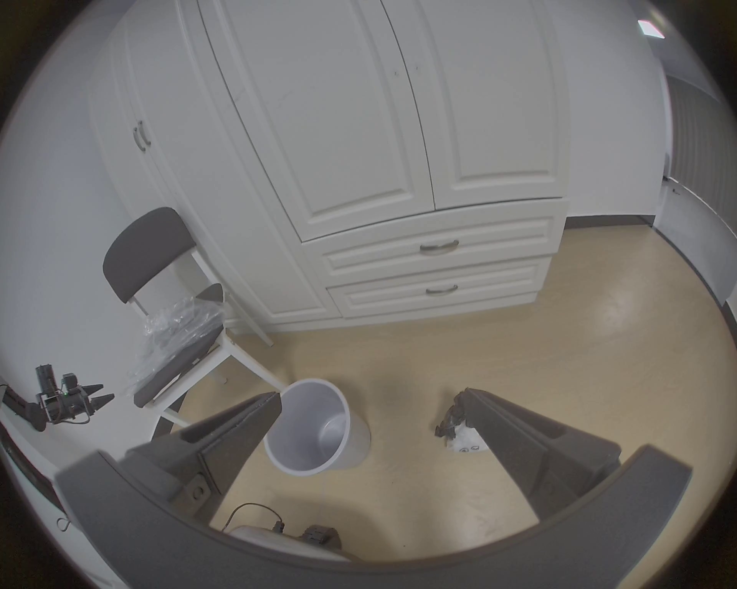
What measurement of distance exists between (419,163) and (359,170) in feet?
0.466

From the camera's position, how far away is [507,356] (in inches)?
22.58

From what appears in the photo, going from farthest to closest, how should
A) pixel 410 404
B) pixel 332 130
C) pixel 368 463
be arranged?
pixel 410 404 → pixel 368 463 → pixel 332 130

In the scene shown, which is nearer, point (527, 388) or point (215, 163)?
point (215, 163)

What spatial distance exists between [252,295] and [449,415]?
839 millimetres

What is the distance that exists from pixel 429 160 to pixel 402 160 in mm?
63

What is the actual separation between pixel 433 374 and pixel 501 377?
0.223m

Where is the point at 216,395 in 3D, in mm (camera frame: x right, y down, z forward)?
(-767, 508, 778)

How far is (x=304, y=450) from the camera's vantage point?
463 mm

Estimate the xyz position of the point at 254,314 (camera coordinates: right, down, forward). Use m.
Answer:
(-0.554, 0.094, 0.882)

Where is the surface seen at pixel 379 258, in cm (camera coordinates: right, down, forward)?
(3.3, -10.9, 58.6)

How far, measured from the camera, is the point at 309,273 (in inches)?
26.29

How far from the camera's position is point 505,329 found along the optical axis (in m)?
0.645

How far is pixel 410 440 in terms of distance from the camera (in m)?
0.489

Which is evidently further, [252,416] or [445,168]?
[445,168]

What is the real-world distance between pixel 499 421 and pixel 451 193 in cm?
51.0

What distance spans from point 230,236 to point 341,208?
407 millimetres

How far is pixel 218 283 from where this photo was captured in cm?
63.9

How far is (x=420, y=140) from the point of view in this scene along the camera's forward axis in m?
0.365

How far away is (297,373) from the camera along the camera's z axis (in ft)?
2.531

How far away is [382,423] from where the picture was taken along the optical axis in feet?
1.799

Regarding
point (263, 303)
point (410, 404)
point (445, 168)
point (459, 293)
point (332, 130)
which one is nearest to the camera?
point (332, 130)
